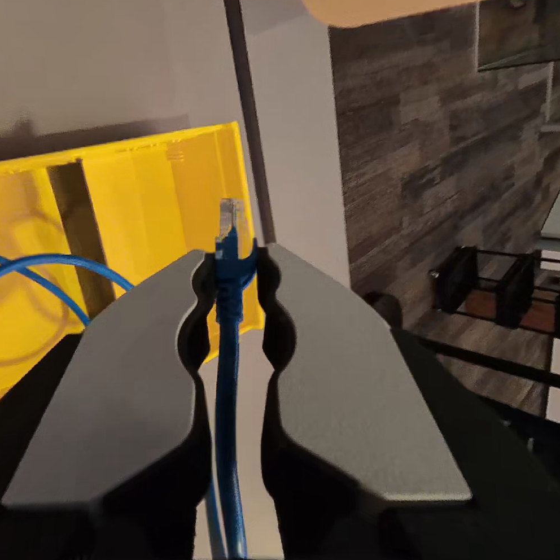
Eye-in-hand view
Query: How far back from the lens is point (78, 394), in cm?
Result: 7.8
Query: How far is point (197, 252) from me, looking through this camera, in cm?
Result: 12.3
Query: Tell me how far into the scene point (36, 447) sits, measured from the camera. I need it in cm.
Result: 6.8
